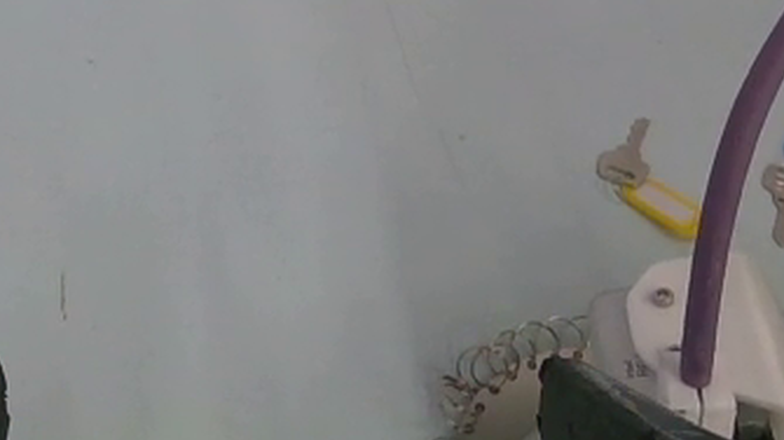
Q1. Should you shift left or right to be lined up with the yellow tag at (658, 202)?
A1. The answer is right.

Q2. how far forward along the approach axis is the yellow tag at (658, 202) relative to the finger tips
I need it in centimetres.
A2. Still 24.3 centimetres.

